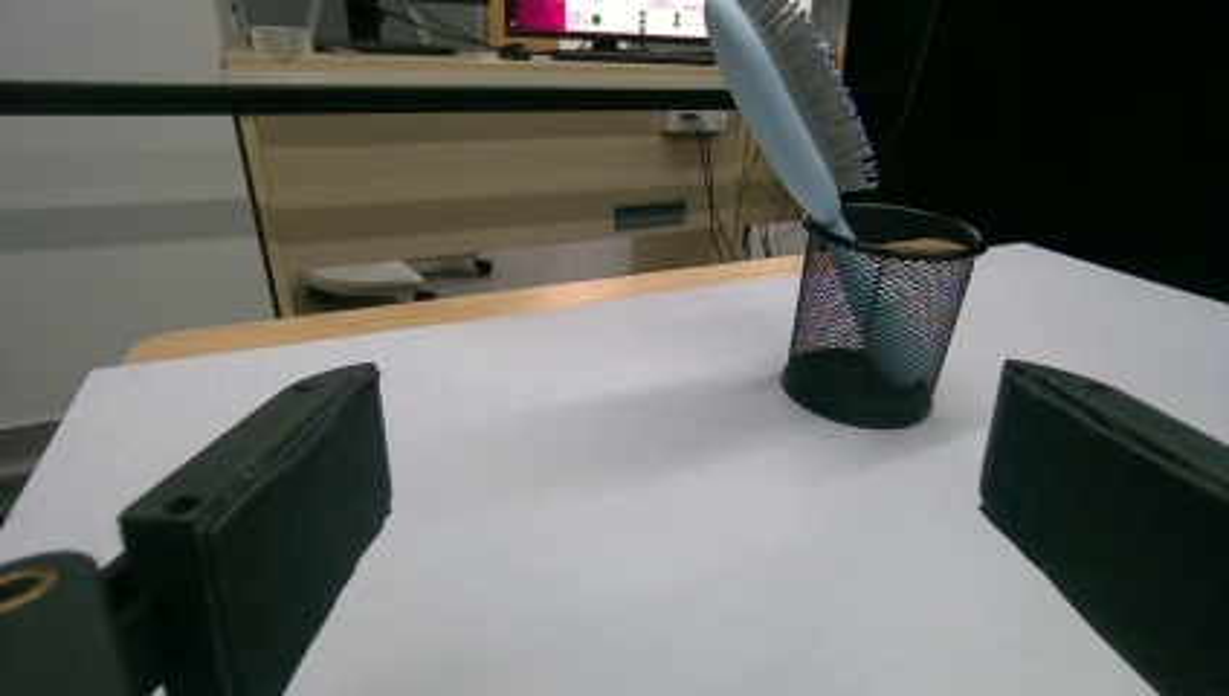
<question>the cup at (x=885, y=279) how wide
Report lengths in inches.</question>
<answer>3.1</answer>
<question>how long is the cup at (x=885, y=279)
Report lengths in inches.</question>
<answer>4.9</answer>
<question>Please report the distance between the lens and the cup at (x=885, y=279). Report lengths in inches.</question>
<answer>11.6</answer>
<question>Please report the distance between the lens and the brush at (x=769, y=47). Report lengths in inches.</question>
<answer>10.7</answer>
